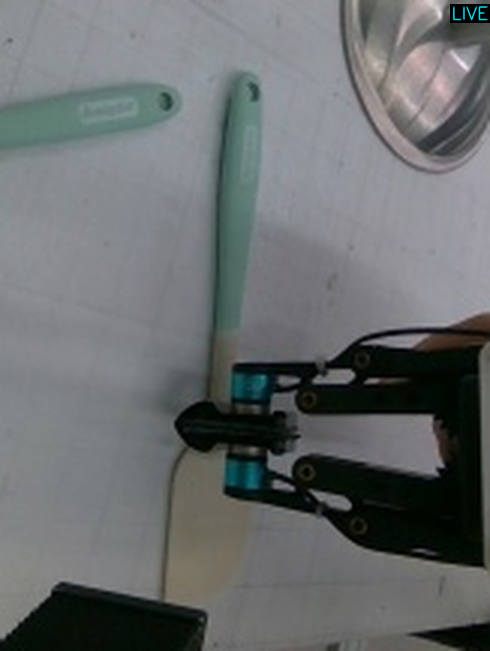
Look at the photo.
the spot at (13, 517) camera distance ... 22 centimetres
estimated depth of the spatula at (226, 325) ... 27 centimetres
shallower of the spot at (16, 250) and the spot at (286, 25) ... The spot at (16, 250)
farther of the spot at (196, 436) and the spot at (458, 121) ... The spot at (458, 121)
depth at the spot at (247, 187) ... 26 centimetres
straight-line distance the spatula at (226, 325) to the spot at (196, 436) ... 5 centimetres
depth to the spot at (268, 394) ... 24 centimetres
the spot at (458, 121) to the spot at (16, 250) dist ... 26 centimetres
